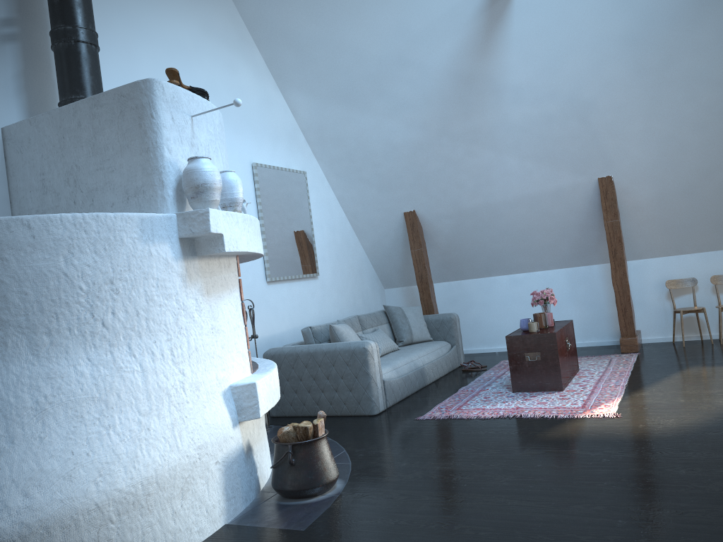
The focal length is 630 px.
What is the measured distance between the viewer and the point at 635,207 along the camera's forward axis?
665cm

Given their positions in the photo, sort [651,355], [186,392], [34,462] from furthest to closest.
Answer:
[651,355]
[186,392]
[34,462]

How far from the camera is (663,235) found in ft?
22.3

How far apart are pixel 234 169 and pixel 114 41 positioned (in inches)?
60.9

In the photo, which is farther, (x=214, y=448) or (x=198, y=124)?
(x=198, y=124)

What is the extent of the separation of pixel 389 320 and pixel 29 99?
4.18m

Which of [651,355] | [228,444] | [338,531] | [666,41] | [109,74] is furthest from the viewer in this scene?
[651,355]

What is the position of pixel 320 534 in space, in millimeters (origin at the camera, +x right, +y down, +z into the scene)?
(-186, 1208, 2869)

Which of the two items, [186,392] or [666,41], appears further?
[666,41]

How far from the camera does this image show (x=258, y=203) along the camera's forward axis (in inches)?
244

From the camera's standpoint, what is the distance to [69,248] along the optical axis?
277cm

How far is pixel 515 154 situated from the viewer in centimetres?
661

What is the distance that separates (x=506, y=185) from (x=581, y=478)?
4266 millimetres

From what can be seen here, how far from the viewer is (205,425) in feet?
10.3

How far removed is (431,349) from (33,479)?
184 inches

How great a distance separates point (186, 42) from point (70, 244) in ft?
11.2

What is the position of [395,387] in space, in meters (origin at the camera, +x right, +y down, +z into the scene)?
(0.30, 1.03, 5.54)

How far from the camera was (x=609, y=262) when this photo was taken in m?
7.26

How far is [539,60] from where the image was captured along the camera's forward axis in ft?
19.2

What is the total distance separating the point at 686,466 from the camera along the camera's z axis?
3135mm

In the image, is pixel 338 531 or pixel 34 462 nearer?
pixel 34 462

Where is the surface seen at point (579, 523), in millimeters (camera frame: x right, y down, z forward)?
(919, 1065, 2643)

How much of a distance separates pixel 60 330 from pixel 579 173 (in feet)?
17.8
